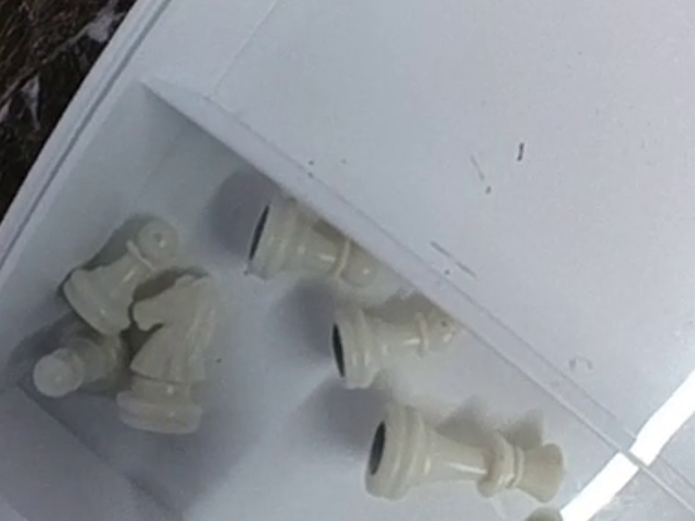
camera-to-pixel (2,376) distance (metres): 0.117
pixel (503,290) observed depth (metres): 0.123
pixel (26,110) depth from viewpoint (metres): 0.125
distance pixel (620,301) to pixel (2,376) (metres): 0.130
